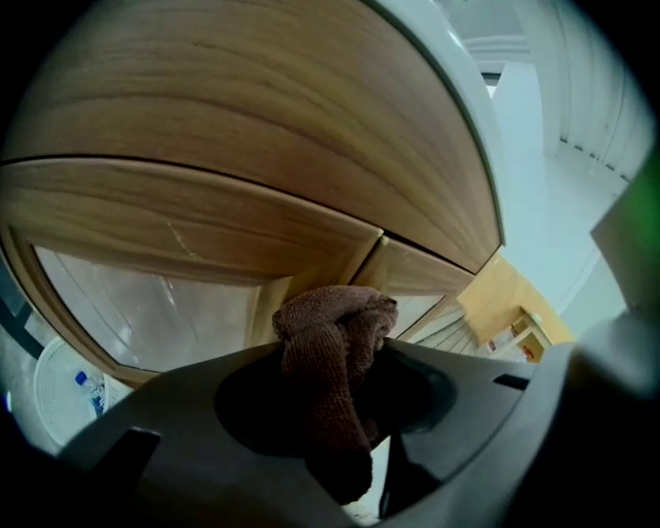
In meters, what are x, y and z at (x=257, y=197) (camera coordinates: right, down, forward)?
(-0.026, -0.022, 0.049)

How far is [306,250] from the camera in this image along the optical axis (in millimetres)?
71

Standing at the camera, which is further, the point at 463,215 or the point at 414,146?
the point at 463,215

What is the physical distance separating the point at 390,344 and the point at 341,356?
0.029 metres

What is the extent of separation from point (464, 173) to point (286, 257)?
0.116m

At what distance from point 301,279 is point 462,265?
0.203 m

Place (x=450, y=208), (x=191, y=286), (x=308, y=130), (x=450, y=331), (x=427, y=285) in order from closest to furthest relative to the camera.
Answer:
(x=308, y=130) < (x=191, y=286) < (x=450, y=208) < (x=427, y=285) < (x=450, y=331)

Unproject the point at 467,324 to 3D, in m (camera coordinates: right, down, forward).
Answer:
(1.682, 0.777, 1.505)

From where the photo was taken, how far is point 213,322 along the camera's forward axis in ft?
0.283

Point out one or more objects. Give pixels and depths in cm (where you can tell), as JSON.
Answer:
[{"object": "brown cloth", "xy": [334, 345], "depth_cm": 6.6}, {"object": "frosted door panel", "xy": [144, 310]}, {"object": "sink cabinet", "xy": [238, 124]}]

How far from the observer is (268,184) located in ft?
0.157

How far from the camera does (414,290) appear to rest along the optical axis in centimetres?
15.1

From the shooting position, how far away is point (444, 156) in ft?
0.199

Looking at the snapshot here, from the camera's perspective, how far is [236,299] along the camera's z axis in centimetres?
7.9

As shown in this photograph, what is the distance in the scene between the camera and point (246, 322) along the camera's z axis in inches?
4.29

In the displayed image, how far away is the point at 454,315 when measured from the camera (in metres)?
1.379

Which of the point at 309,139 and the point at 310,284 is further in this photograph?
the point at 310,284
